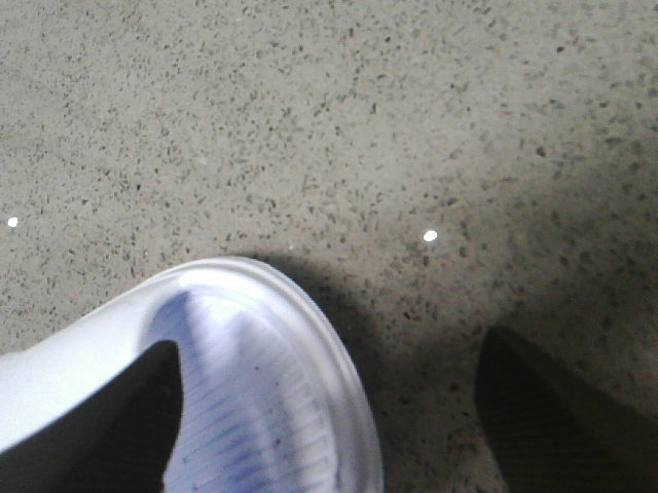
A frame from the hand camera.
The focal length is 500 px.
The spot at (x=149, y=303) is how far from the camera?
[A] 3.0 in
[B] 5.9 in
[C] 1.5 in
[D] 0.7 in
[B]
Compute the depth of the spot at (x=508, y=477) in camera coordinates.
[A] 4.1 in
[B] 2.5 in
[A]
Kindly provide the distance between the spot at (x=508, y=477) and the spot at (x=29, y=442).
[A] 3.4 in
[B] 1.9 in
[A]
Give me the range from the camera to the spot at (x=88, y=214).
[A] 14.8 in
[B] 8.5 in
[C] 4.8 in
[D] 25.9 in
[B]
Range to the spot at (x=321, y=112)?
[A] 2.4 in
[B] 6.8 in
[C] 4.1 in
[B]
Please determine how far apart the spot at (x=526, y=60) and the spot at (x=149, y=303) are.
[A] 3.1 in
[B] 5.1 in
[B]
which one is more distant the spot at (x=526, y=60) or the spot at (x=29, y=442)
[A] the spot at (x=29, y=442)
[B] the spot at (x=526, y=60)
[B]
